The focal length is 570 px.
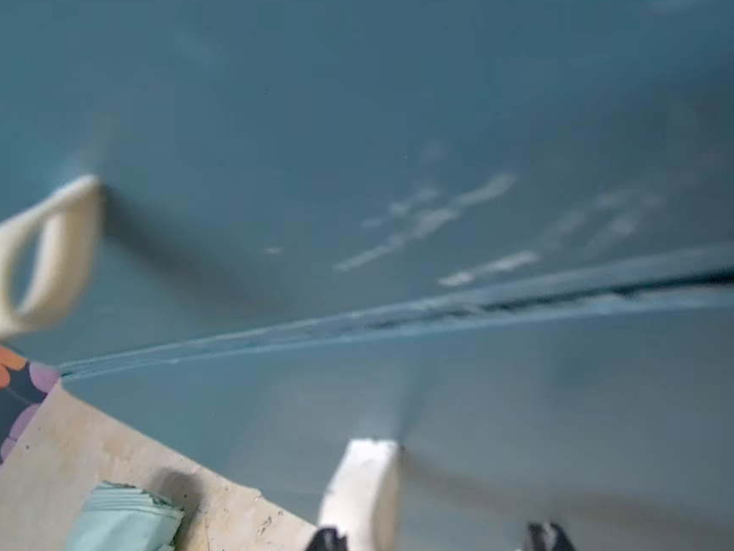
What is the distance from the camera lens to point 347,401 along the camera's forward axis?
112 millimetres

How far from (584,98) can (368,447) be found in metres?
0.092

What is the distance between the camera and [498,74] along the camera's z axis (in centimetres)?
4.8

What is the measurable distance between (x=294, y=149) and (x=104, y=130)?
0.025m

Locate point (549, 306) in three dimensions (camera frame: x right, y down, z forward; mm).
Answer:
(24, 3, 72)

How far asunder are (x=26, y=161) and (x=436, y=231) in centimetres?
5.5

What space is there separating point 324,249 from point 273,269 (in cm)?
1.1

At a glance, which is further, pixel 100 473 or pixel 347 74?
pixel 100 473

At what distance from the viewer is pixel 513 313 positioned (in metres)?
0.075

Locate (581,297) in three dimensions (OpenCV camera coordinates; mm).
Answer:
(27, 2, 70)

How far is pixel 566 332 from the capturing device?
0.237 ft

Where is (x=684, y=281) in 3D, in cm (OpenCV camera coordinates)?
(3.6, 0.1, 6.2)

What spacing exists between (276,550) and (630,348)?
25.5 cm

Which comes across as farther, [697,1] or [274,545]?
[274,545]

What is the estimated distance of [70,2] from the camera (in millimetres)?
57

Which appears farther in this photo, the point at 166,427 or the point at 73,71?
the point at 166,427

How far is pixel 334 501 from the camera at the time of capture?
0.114 metres

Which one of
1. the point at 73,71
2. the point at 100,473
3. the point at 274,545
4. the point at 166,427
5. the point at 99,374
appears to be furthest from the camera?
the point at 100,473

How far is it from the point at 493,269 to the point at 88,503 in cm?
34.7

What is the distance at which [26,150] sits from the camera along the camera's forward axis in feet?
0.254

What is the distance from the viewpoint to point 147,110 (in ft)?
0.211

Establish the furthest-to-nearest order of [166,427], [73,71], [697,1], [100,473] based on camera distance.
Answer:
[100,473] > [166,427] > [73,71] > [697,1]

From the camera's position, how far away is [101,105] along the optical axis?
0.066 meters
